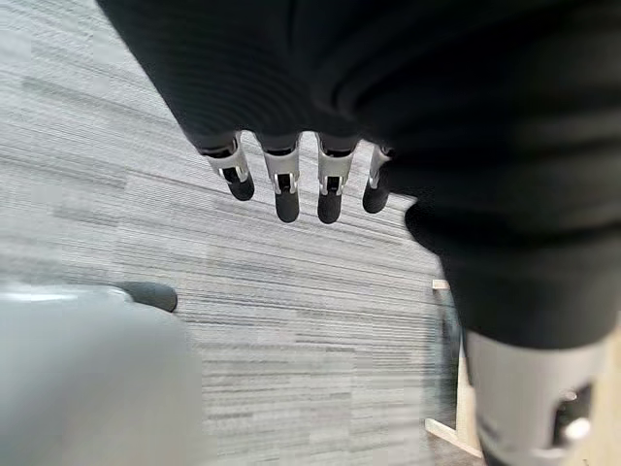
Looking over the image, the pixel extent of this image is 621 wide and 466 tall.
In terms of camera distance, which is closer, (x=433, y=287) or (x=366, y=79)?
(x=366, y=79)

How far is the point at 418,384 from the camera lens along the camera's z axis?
0.81m

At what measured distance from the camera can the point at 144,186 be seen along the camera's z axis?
53.0cm

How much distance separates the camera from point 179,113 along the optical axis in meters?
0.08

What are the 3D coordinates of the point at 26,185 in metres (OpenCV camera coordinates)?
(-0.445, -0.099, 0.464)

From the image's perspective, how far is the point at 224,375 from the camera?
1.895 feet

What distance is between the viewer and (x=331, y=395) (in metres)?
0.69

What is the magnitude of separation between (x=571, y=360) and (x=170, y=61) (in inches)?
4.26

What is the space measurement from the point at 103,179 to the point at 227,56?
562mm

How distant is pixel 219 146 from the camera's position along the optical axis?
4.11 inches

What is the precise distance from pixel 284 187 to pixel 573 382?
13.6 cm

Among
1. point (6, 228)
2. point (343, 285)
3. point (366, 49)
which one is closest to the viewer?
point (366, 49)

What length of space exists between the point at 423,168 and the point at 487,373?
0.06 m

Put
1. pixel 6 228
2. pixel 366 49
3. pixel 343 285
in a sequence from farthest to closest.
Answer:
1. pixel 343 285
2. pixel 6 228
3. pixel 366 49

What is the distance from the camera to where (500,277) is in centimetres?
6.3

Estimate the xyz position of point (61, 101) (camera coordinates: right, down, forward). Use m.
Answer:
(-0.410, -0.239, 0.486)

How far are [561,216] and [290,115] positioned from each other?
2.51 inches

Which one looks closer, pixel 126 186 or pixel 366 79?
pixel 366 79

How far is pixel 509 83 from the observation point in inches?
1.81

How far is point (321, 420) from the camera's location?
0.67m

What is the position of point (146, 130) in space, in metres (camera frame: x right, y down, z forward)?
(-0.301, -0.211, 0.536)

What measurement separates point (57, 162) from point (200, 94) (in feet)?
1.86

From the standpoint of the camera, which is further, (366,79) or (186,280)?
(186,280)
